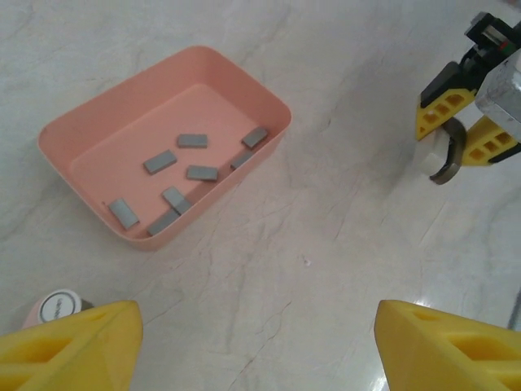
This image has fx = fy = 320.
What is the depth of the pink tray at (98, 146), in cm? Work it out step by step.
Physical size: about 18.3 cm
Edge pixels: (85, 202), (241, 69)
Size in the image = sqrt((241 - 85)^2 + (202 - 69)^2) = 205 px
Depth = focal length * physical size / size in the image = 320 * 18.3 / 205 = 28.6 cm
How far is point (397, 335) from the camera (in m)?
0.079
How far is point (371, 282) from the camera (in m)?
0.269
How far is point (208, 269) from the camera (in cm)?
25.6
